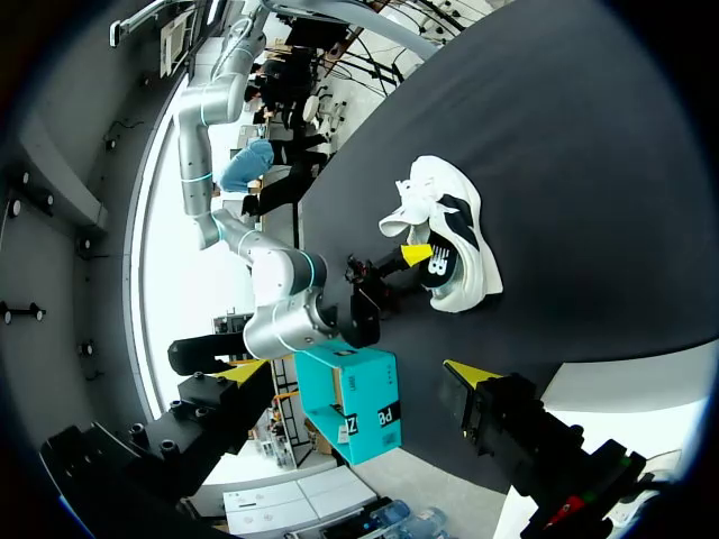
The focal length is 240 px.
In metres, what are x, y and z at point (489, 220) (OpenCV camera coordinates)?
(0.215, -0.089, 0.339)

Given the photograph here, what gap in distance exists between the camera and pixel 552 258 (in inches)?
9.83

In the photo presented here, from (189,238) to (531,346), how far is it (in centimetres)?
352.6

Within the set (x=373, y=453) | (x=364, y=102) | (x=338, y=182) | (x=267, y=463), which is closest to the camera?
(x=373, y=453)

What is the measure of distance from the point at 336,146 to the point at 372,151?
226.2 cm

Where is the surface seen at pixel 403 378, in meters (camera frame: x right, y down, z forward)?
(0.114, 0.255, 0.537)

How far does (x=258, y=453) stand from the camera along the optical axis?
259.9 centimetres

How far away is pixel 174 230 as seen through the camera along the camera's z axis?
2.518m

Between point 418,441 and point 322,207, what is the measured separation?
86.9 centimetres

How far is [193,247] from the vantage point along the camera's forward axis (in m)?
2.651

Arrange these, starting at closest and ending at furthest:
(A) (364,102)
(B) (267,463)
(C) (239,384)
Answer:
(C) (239,384)
(A) (364,102)
(B) (267,463)

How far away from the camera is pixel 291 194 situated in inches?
83.70

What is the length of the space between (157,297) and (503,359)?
349.5 cm

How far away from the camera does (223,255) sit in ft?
9.353

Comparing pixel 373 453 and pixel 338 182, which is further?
pixel 338 182

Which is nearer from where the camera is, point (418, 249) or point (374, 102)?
point (418, 249)

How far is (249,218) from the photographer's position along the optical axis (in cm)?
288.6

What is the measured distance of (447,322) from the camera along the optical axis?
0.425m

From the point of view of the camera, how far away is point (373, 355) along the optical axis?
0.579 m

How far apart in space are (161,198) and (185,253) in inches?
38.86

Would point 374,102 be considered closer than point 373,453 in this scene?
No

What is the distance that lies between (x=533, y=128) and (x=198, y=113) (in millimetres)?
690

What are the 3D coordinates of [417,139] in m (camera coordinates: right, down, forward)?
(0.134, -0.302, 0.457)
